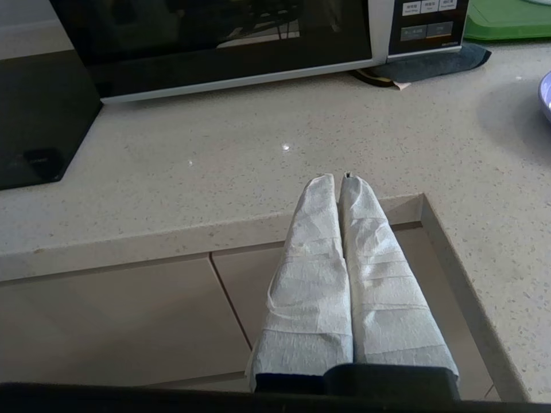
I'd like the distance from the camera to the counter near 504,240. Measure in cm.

29.4 centimeters

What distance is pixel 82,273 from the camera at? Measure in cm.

38.9 centimeters

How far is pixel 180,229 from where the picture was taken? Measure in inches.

14.1 inches

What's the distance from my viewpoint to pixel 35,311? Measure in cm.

42.7 centimeters

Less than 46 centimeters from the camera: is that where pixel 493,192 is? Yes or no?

yes

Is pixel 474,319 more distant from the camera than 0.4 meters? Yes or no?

no

